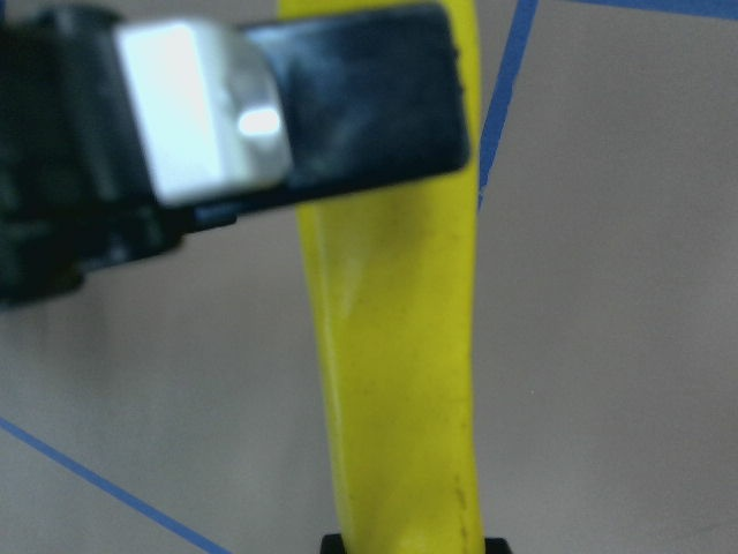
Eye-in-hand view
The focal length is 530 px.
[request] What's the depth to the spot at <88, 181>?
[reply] 7.3 centimetres
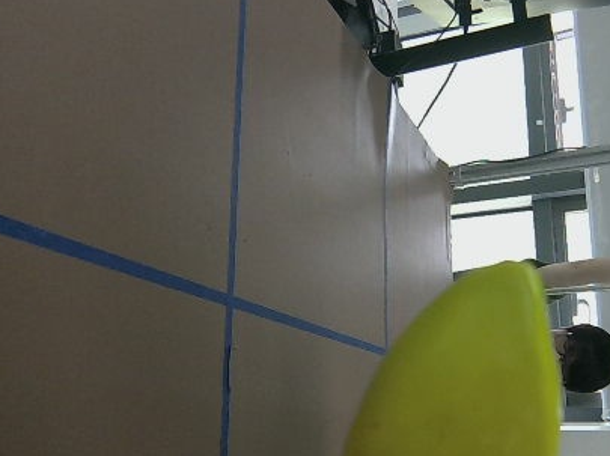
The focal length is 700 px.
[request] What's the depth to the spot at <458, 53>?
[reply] 112.7 centimetres
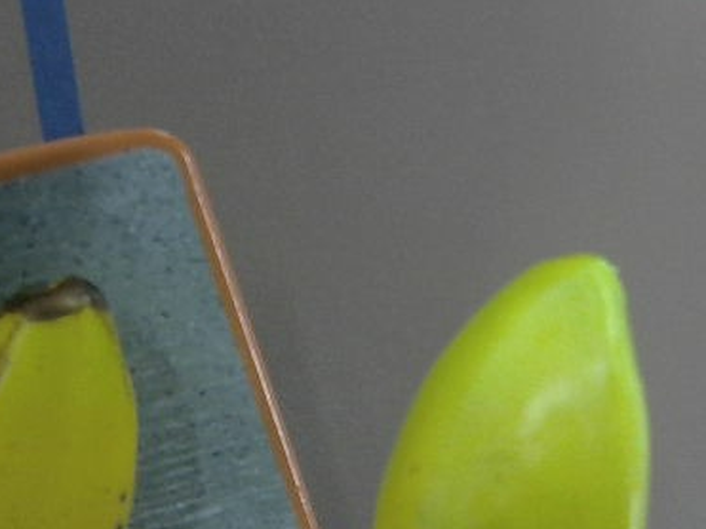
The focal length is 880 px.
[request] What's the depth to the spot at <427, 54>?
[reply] 27.9 centimetres
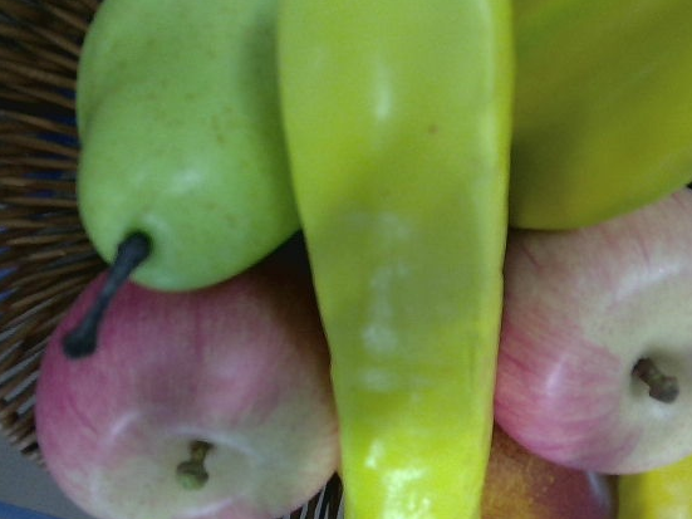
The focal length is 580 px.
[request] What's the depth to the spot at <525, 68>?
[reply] 10.1 centimetres
